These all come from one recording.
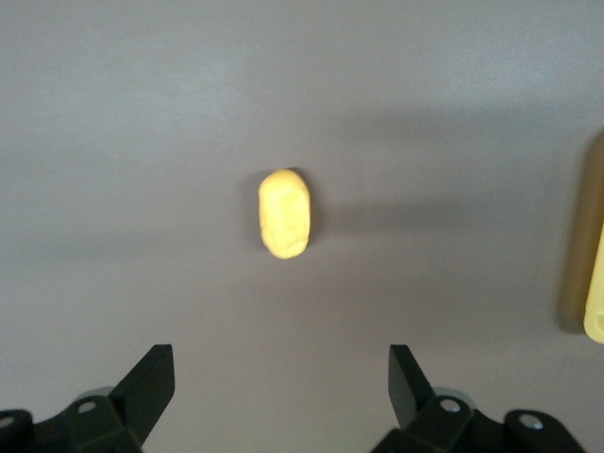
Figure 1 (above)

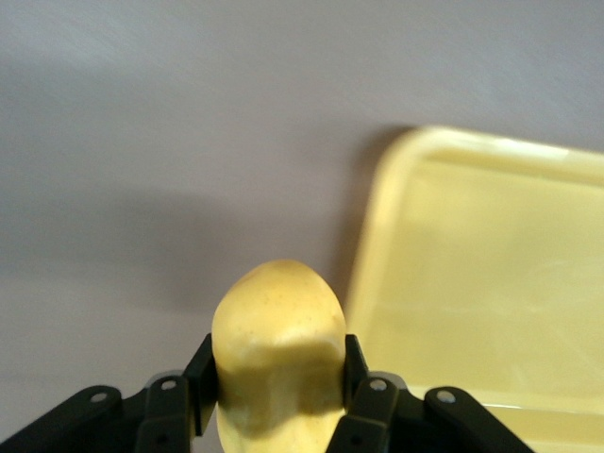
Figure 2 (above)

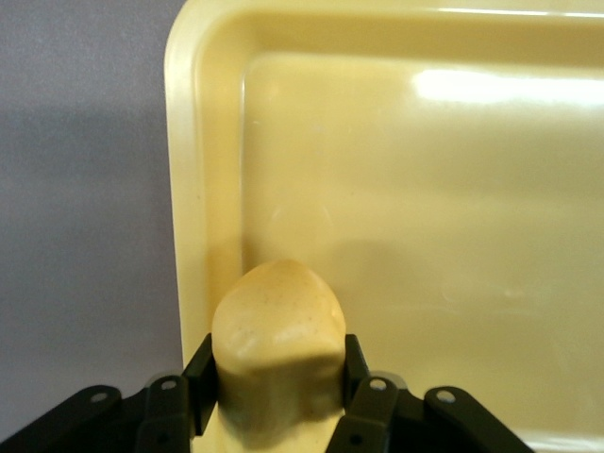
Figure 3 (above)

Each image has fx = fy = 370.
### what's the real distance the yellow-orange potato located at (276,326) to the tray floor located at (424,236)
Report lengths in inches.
4.0 inches

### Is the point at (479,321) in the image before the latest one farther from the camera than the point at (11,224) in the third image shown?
yes

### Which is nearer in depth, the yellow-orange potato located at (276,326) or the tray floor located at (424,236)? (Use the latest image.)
the yellow-orange potato

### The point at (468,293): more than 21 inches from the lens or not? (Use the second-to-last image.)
no

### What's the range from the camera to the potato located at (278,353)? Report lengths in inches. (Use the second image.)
5.0 inches

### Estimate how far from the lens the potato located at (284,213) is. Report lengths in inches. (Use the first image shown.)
14.1 inches

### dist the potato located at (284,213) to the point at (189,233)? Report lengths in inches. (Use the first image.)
5.0 inches

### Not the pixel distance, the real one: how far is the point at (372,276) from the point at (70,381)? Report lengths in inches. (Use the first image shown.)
16.5 inches

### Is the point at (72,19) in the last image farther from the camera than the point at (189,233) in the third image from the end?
no

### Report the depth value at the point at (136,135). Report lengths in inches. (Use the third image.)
7.3 inches

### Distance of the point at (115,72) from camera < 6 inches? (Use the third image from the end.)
no

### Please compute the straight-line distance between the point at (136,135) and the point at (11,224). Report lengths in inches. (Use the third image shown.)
3.7 inches

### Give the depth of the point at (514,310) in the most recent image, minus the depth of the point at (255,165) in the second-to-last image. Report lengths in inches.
-2.3 inches

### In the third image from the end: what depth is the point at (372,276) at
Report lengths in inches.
16.8 inches

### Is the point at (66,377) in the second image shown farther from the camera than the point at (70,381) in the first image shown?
no

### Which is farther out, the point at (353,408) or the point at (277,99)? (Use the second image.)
the point at (277,99)

